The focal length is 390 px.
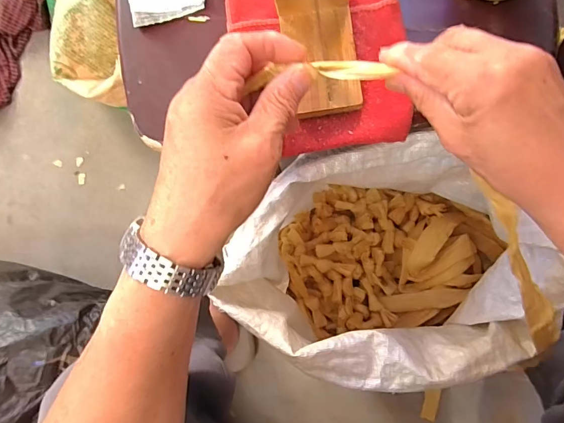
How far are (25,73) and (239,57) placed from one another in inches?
35.79

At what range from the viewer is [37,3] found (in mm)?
859

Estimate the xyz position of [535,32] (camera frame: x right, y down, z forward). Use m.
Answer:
(0.219, -0.154, 0.311)

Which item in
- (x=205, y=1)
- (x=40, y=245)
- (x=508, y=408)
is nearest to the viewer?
(x=205, y=1)

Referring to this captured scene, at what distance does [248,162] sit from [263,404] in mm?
660

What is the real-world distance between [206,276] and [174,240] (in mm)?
32

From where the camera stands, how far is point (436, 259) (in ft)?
1.712

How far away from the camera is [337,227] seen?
21.37 inches

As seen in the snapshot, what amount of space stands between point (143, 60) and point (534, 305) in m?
0.432

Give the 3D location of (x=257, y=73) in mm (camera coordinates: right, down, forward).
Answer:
(-14, -89, 251)

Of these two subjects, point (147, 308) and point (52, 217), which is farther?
point (52, 217)

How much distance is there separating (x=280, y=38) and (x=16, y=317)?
22.48 inches

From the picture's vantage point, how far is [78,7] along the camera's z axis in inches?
26.89

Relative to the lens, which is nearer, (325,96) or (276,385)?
(325,96)

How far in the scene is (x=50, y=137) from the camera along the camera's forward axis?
0.898 m

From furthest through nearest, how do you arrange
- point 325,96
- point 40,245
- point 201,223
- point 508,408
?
point 40,245 → point 508,408 → point 325,96 → point 201,223

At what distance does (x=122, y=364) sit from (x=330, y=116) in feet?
0.761

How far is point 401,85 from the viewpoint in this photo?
0.816ft

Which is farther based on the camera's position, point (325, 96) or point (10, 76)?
point (10, 76)

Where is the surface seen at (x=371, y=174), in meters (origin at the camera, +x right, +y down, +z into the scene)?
(0.115, -0.048, 0.482)

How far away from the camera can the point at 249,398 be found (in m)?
0.751

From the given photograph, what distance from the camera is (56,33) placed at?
71.5cm

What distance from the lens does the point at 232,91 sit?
21.7cm
